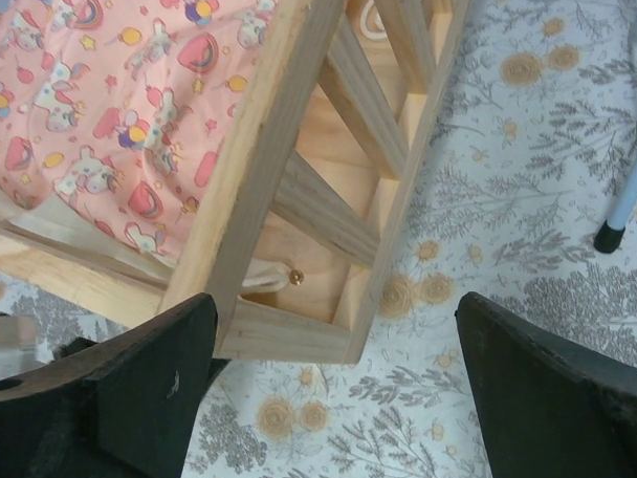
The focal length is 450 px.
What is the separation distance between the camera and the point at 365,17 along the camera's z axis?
415mm

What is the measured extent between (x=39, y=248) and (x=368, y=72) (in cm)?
18.3

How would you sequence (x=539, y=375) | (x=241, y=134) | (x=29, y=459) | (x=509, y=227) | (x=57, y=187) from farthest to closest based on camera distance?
1. (x=509, y=227)
2. (x=57, y=187)
3. (x=241, y=134)
4. (x=539, y=375)
5. (x=29, y=459)

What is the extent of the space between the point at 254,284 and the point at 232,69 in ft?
0.589

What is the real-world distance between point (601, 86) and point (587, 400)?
45.4 cm

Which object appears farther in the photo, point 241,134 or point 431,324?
point 431,324

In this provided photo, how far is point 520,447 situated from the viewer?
3.79 inches

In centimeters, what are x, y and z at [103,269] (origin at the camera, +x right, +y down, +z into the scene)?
(-8.8, 1.3, 18.9)

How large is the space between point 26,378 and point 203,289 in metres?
0.088

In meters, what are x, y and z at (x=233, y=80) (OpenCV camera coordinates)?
(-0.071, -0.132, 0.382)

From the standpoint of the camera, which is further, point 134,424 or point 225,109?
point 225,109

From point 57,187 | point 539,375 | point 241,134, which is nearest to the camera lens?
point 539,375

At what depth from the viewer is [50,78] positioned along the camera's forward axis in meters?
0.380

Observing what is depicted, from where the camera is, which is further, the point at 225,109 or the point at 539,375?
the point at 225,109

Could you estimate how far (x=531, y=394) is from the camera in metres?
0.090

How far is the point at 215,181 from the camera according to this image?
17.7 centimetres

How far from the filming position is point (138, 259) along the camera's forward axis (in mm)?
347

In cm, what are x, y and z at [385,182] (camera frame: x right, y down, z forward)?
(5.1, -4.2, 34.2)

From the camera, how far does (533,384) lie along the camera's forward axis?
8.9 cm

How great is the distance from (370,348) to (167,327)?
34.9 centimetres

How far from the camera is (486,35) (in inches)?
18.91

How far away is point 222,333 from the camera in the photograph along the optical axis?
184 millimetres

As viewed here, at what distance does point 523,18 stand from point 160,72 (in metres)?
0.371
